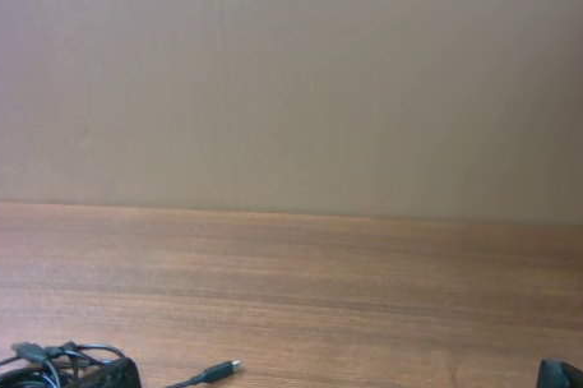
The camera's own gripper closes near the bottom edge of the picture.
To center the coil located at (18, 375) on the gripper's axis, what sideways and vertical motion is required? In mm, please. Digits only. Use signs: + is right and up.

[-257, -167]

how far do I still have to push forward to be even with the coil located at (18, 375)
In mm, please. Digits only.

170

